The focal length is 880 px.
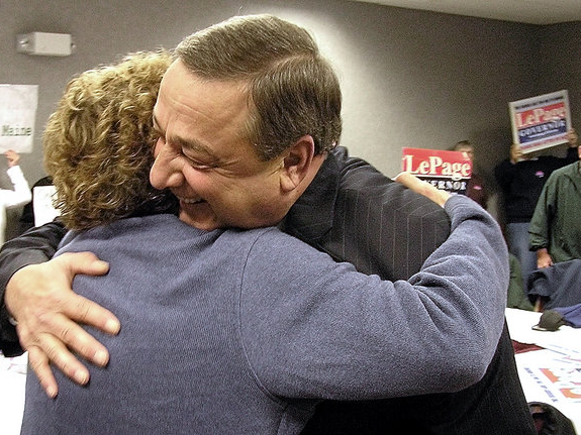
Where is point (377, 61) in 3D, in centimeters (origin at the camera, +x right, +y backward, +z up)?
(94, -946, 169)

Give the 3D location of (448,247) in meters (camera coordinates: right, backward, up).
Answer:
(0.19, -1.04, -0.04)

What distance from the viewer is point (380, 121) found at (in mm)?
9479

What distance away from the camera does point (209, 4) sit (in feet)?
26.2

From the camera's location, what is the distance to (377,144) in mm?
9432

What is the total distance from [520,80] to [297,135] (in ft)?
35.4

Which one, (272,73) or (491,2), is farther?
(491,2)

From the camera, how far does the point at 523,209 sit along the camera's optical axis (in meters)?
9.26

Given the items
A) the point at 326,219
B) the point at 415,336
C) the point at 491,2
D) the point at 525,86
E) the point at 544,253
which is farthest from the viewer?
the point at 525,86

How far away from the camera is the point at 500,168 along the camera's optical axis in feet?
32.4

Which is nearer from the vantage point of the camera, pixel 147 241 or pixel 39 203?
pixel 147 241

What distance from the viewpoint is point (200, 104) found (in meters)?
0.96

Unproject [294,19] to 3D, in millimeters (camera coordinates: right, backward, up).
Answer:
(40, -8711, 1970)

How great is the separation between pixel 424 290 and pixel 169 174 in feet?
1.06

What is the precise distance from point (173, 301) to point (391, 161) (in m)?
8.72

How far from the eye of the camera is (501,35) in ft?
36.0

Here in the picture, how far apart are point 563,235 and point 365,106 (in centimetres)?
282

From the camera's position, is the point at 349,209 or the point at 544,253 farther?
the point at 544,253

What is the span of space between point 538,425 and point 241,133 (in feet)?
2.99

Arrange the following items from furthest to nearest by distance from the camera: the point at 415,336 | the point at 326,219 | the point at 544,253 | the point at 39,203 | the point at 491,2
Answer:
the point at 491,2 → the point at 544,253 → the point at 39,203 → the point at 326,219 → the point at 415,336

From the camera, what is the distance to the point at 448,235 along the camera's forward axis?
1120 mm

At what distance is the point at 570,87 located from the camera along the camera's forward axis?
1110cm

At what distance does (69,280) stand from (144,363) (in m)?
0.19
